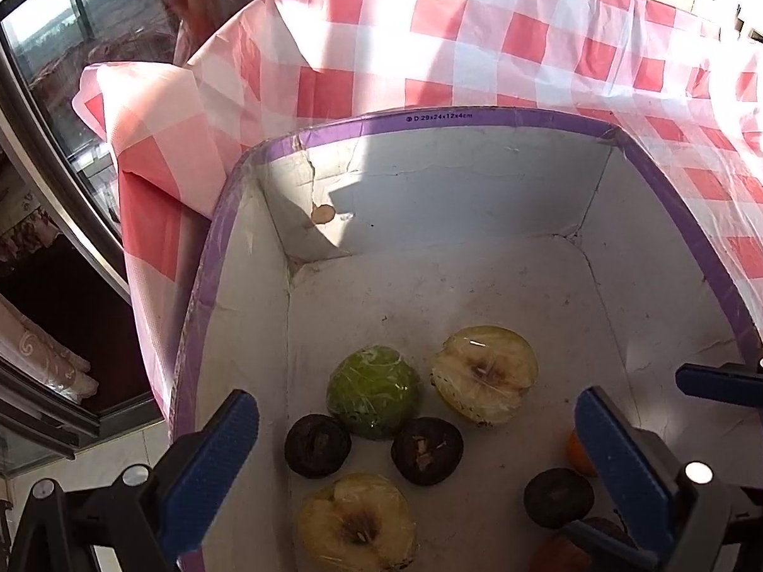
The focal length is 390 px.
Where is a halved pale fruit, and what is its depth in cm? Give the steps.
Pixel: (484, 369)
Endpoints: (444, 345), (522, 395)
Apparent size = sqrt((522 - 444)^2 + (395 - 345)^2) = 93 px
Actual size ≈ 5.6 cm
Distance from the camera = focal length * actual size / apparent size = 390 * 5.6 / 93 = 23.5 cm
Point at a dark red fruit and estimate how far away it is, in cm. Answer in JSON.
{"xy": [316, 448], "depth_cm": 21.0}
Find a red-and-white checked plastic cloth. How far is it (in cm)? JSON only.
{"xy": [533, 56], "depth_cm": 40.4}
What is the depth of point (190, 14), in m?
0.506
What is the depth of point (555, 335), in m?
0.268
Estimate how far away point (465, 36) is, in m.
0.377
